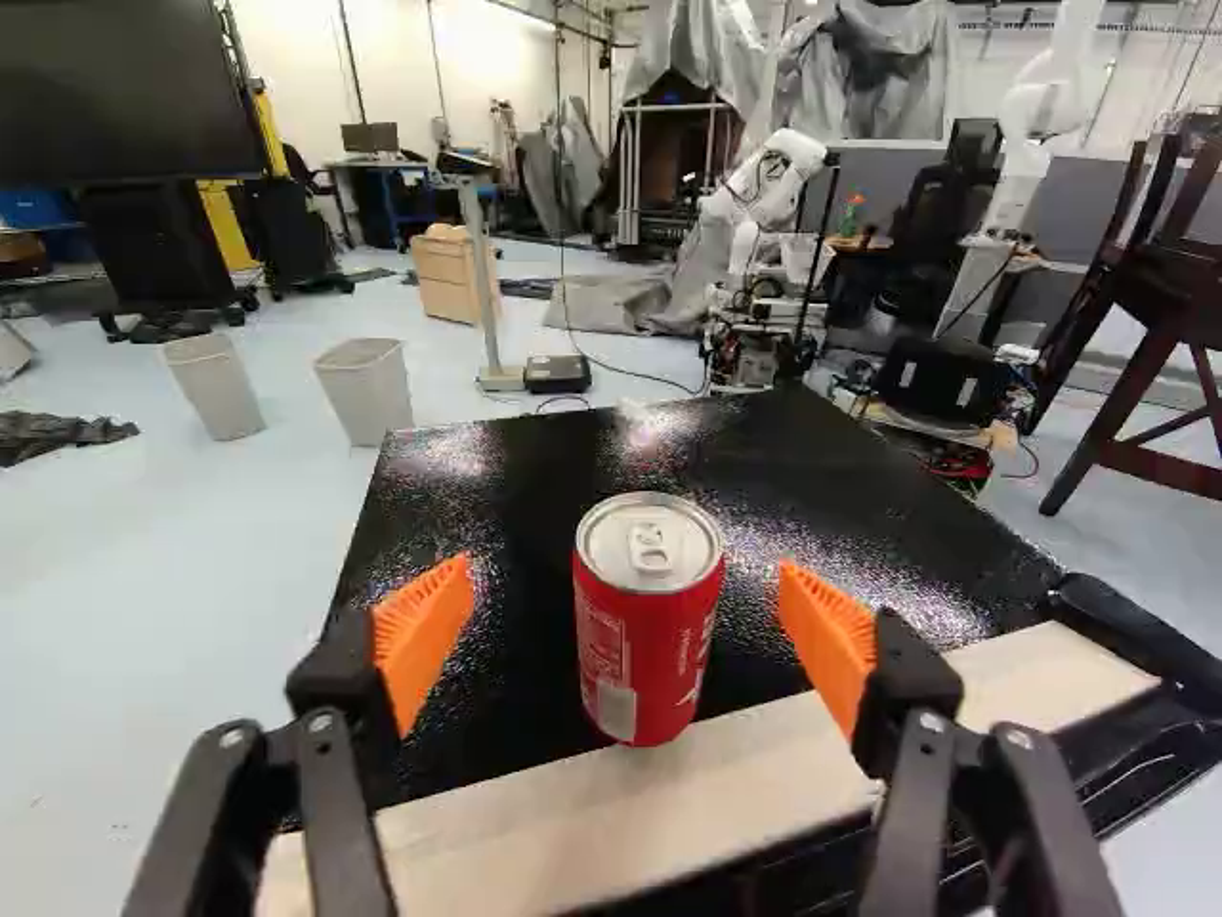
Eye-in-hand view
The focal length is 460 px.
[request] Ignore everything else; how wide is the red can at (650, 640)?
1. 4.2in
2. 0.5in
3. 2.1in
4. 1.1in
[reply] 3
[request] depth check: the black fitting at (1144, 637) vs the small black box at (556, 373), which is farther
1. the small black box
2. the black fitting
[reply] 1
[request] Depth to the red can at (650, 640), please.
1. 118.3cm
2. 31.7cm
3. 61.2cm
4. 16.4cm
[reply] 4
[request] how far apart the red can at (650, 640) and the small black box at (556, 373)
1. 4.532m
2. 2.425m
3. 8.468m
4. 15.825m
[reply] 2
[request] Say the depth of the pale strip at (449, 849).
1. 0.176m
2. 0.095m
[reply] 1
